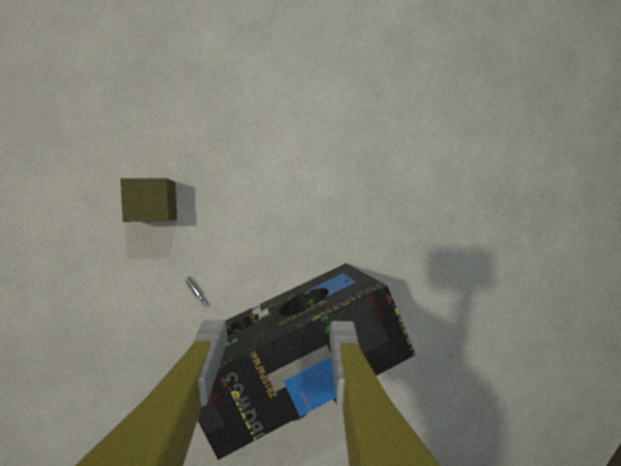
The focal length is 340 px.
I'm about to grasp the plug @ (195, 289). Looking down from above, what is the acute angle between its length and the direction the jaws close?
about 56 deg
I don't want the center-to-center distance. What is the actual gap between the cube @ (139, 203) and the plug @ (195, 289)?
about 5.8 centimeters
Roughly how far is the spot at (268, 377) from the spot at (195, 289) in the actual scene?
about 13.3 centimeters
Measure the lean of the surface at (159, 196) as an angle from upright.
about 90 deg
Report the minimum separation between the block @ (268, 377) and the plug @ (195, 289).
about 2.2 centimeters
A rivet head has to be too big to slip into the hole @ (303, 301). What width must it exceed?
about 5.0 centimeters
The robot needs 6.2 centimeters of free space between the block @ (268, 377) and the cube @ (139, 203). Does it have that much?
yep
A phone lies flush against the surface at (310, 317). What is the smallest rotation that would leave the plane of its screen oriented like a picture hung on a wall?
about 1 deg
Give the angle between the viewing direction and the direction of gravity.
about 11 deg
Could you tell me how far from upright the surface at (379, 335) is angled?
about 90 deg
